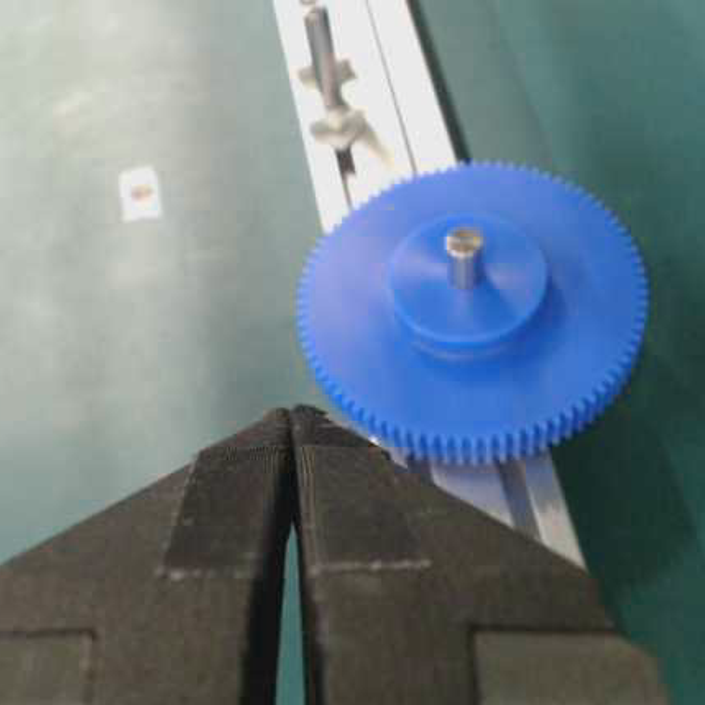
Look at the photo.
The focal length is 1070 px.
To pick up the large gear near column 492, row 368, how wide is it across? Answer: 119 millimeters.
From where this photo was taken, how far away is the large gear near column 492, row 368? Answer: 357 millimeters.
